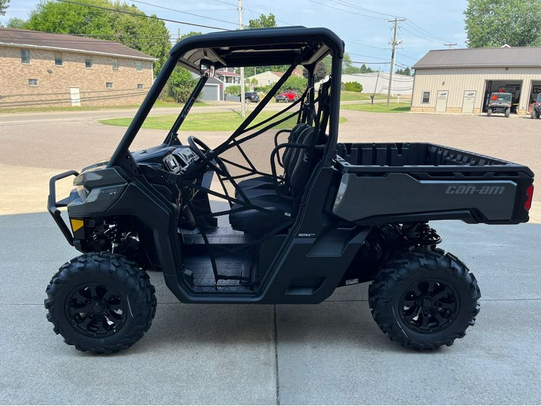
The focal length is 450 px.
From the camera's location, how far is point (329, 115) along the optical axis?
2.84 meters

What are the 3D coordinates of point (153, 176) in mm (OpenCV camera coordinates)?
(-758, -173, 2920)

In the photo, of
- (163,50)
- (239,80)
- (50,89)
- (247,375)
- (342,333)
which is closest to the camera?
(247,375)

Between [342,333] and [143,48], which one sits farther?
[143,48]

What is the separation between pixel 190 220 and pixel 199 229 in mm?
105

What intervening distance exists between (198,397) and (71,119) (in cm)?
2468

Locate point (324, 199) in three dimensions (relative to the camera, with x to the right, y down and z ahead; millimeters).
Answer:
(343, -21, 2873)

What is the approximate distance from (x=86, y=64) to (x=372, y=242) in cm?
3970

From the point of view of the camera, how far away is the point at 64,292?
2.88 m

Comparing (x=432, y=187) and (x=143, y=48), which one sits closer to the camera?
(x=432, y=187)

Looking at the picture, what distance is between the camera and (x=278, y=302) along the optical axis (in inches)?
118

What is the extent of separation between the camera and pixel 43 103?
34562mm

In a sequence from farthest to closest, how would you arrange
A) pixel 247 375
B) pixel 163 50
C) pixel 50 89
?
pixel 163 50, pixel 50 89, pixel 247 375

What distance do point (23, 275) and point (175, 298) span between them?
1.63 m

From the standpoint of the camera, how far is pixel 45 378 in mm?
2754

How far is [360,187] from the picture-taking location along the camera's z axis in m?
2.76

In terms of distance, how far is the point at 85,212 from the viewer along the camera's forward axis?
2.87 m

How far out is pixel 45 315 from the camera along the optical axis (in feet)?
11.7

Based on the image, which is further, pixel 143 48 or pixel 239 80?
pixel 143 48

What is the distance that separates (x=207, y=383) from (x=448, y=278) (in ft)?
5.44

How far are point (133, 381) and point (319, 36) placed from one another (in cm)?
233

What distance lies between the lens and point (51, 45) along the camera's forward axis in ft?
115

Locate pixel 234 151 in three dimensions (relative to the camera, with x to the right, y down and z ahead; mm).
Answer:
(-277, -403, 3492)
